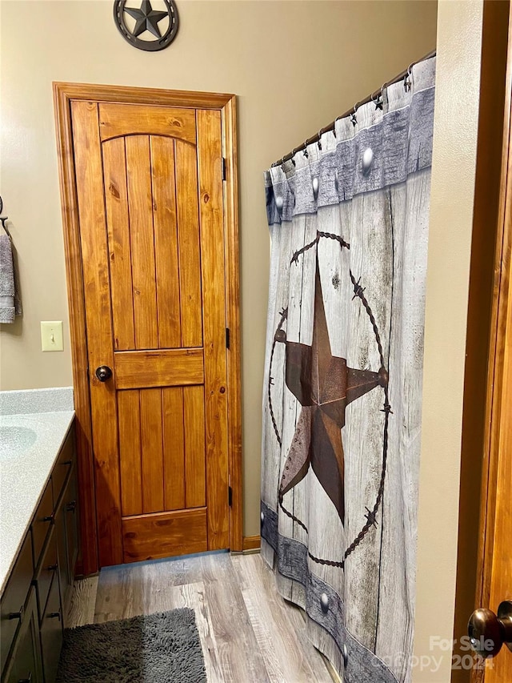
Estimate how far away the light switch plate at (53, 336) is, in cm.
221.1
